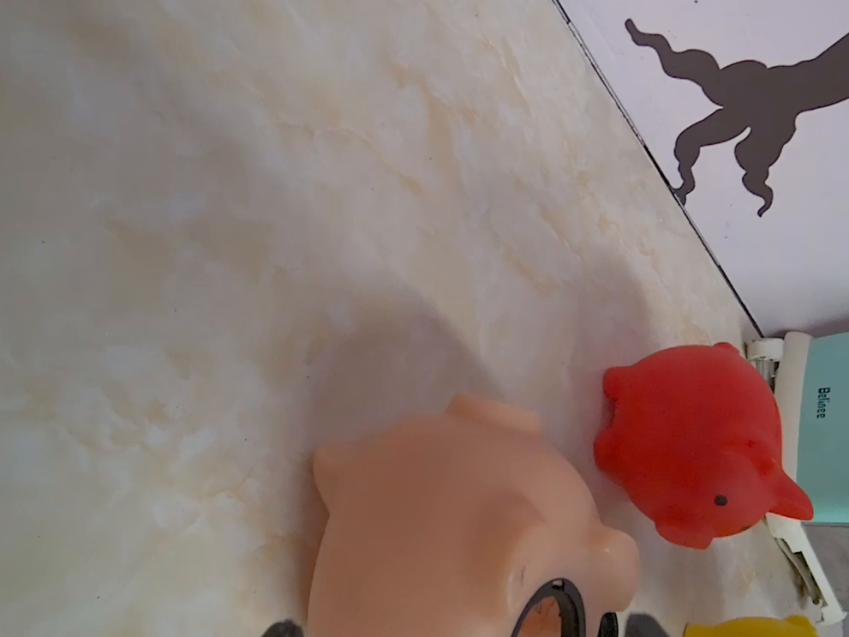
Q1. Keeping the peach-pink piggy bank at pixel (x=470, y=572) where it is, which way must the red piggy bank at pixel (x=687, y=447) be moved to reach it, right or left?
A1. left

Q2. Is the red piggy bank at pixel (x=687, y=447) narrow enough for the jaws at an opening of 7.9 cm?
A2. no

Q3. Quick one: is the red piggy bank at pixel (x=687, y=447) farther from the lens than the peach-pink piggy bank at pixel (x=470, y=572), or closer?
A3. farther

